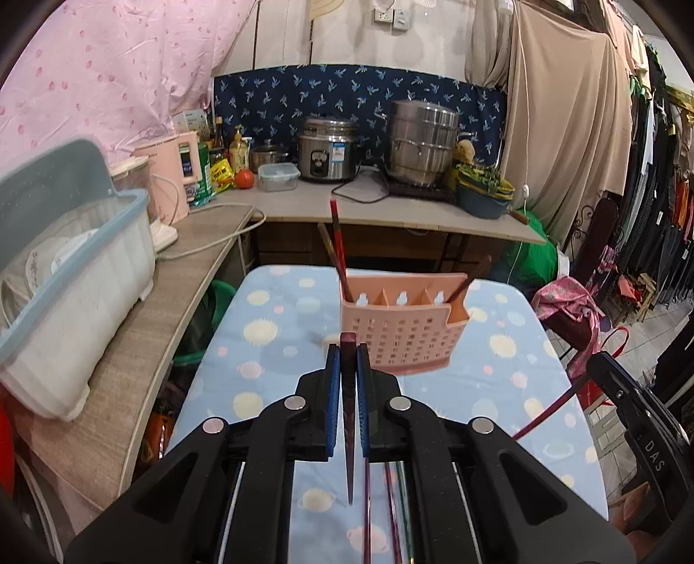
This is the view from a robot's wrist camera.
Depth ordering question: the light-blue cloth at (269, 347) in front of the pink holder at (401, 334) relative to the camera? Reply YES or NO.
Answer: NO
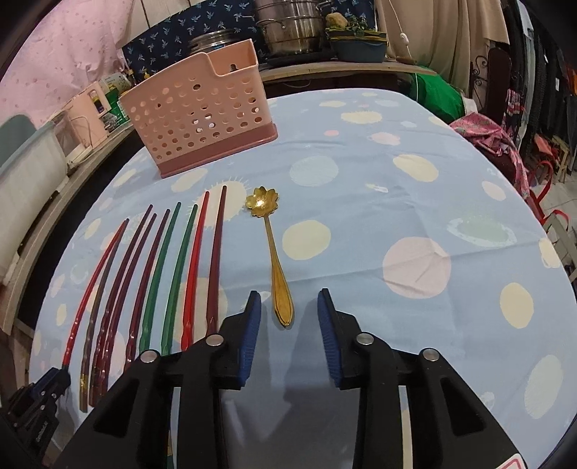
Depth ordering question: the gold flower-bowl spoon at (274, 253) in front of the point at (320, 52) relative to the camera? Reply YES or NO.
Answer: YES
